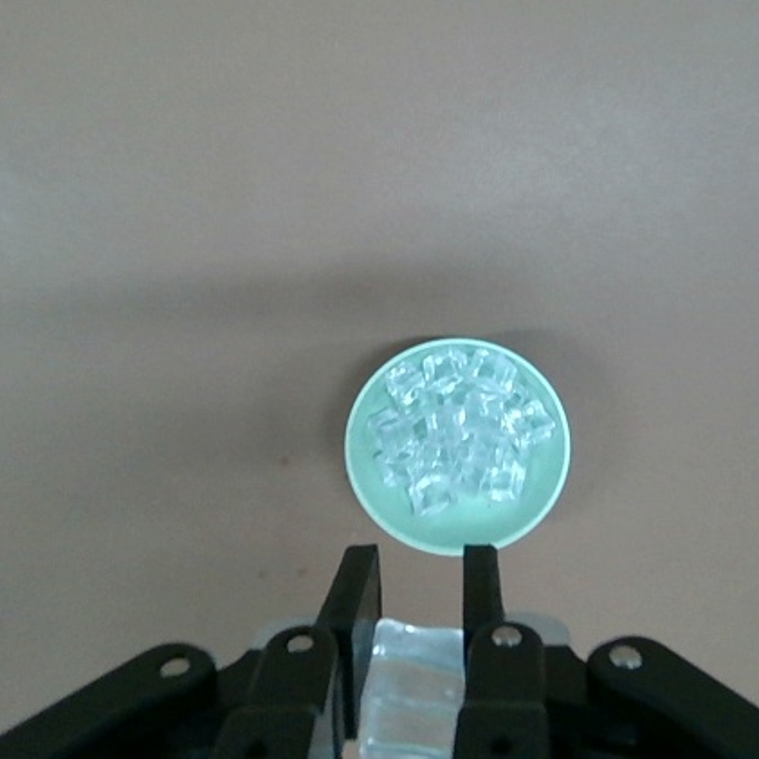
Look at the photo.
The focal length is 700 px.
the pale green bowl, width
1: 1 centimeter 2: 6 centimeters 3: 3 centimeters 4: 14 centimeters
4
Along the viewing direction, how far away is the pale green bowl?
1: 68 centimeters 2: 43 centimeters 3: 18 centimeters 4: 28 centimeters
2
